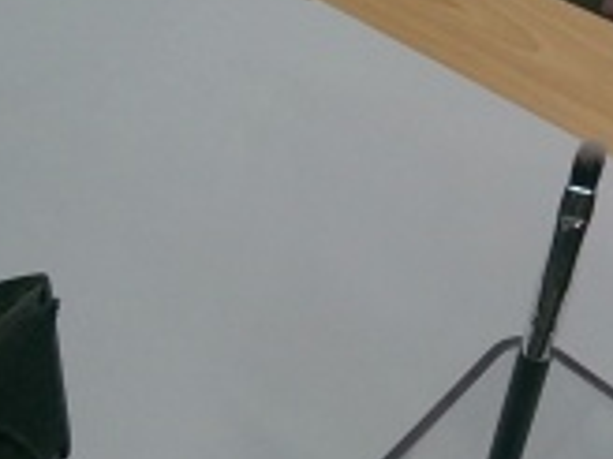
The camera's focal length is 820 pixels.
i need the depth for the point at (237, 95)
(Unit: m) The point at (237, 95) sits about 0.346 m away.
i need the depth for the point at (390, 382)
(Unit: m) The point at (390, 382) sits about 0.251 m away.
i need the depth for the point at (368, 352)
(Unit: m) The point at (368, 352) sits about 0.259 m away.
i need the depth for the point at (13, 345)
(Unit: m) The point at (13, 345) sits about 0.081 m away.
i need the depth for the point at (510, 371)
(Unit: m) The point at (510, 371) sits about 0.143 m away.
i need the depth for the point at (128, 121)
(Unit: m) The point at (128, 121) sits about 0.341 m away.
